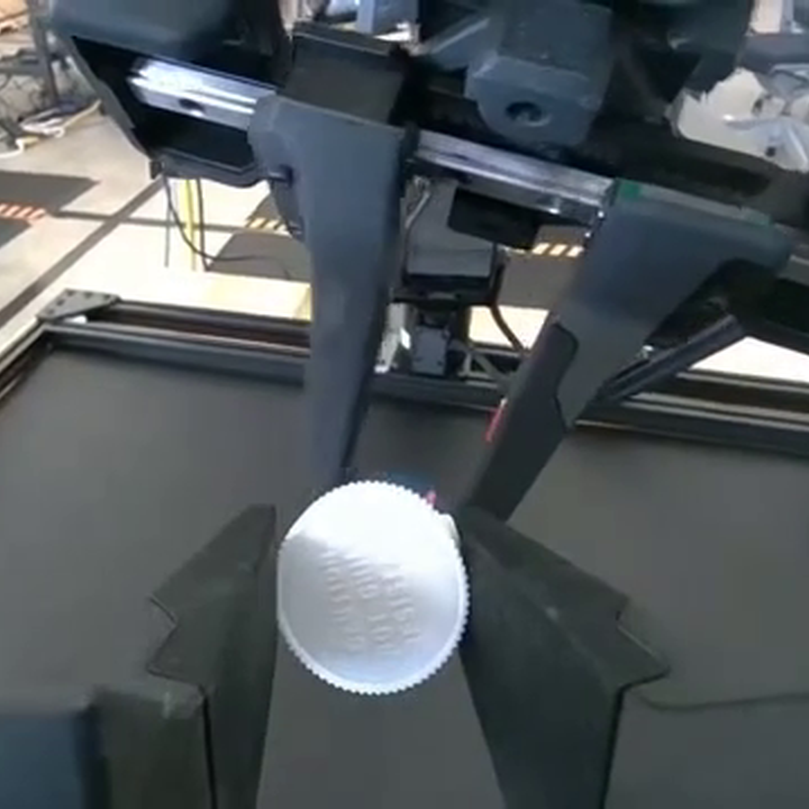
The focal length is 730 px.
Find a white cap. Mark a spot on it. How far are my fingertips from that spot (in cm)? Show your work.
Where the fingertips would meet: pixel (366, 538), depth ≈ 11.0 cm
White cap: pixel (369, 558), depth ≈ 9.4 cm
Forward = object depth − fingertip depth = 9.4 − 11.0 = -1.6 cm
Right of the fingertips ≈ -0.1 cm
Down from the fingertips ≈ 0.0 cm
Straight-line distance = √(forward² + right² + down²) = √((-1.6)² + (-0.1)² + 0.0²) = 1.6 cm
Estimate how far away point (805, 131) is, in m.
3.478
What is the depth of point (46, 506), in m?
0.521
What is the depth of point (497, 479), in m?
0.134
